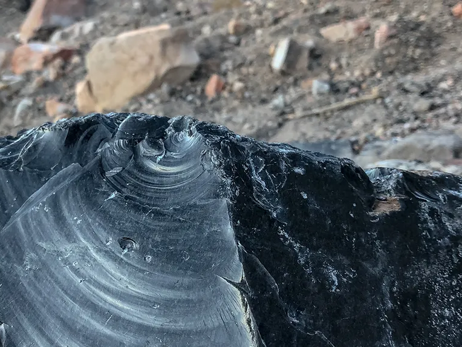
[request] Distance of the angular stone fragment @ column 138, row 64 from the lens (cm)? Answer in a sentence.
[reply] The estimated depth of the angular stone fragment @ column 138, row 64 from the camera is 79.9 cm.
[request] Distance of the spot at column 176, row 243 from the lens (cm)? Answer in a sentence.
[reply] The estimated depth of the spot at column 176, row 243 from the camera is 44.0 cm.
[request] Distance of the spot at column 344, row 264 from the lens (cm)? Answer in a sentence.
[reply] The estimated depth of the spot at column 344, row 264 from the camera is 45.0 cm.
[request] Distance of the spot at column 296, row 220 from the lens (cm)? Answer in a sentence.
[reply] The estimated depth of the spot at column 296, row 220 from the camera is 45.1 cm.
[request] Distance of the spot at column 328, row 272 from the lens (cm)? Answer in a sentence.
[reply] The estimated depth of the spot at column 328, row 272 from the camera is 44.5 cm.
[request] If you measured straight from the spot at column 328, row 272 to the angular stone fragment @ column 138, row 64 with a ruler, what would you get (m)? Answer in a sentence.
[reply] In the real scene, the spot at column 328, row 272 and the angular stone fragment @ column 138, row 64 are separated by 0.409 m, point to point.
